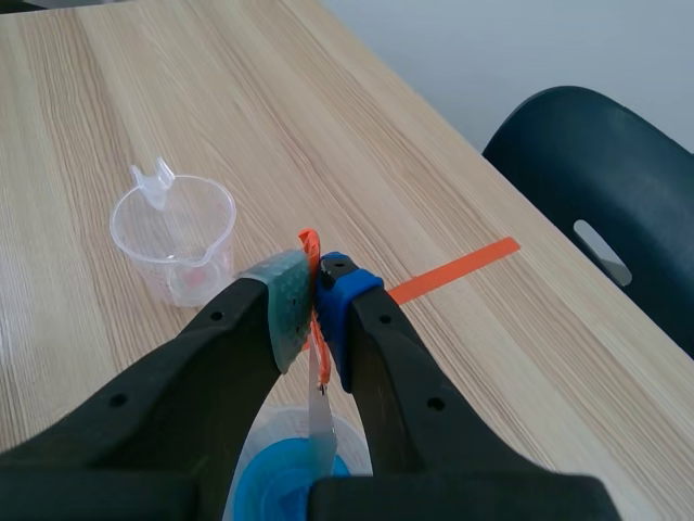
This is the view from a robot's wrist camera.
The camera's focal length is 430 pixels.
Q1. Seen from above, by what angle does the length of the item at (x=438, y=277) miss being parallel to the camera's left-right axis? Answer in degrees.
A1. 29

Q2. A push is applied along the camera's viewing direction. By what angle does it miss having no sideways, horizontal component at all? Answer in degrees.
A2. 37

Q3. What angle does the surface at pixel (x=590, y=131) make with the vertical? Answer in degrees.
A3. 45

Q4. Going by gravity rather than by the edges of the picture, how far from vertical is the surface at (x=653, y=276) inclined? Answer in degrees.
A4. 7

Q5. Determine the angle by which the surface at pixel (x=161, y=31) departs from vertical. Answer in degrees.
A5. 90

